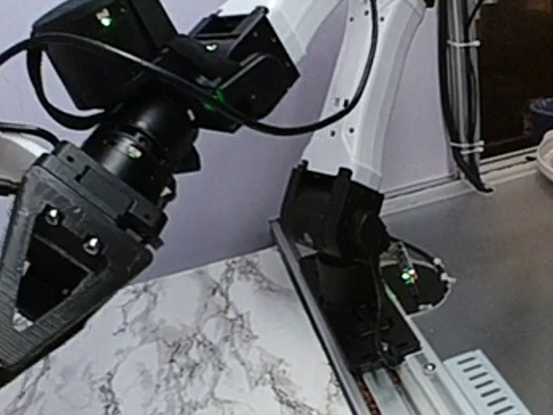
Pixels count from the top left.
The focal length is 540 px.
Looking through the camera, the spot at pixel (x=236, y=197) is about 0.717 m away.
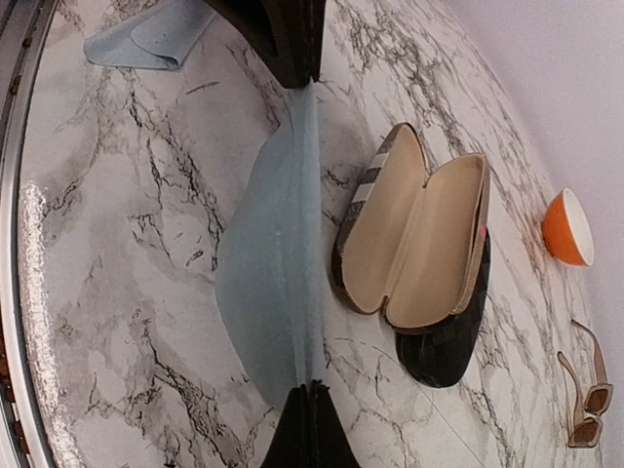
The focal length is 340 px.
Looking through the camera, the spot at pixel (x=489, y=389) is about 0.252 m away.
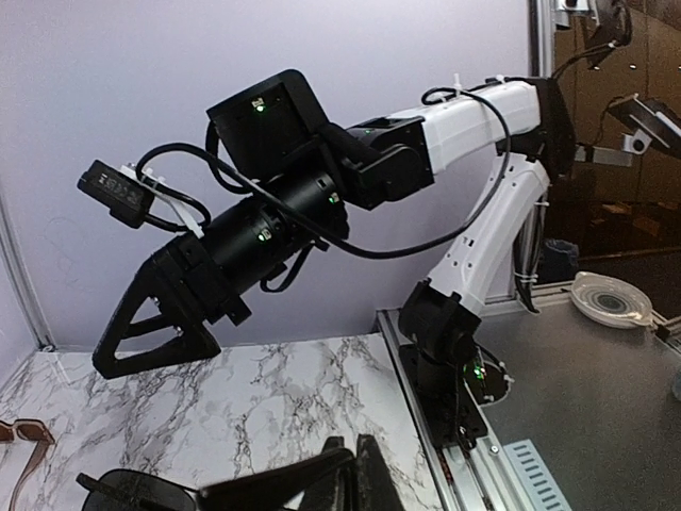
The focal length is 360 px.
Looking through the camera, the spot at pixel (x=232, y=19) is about 0.435 m away.
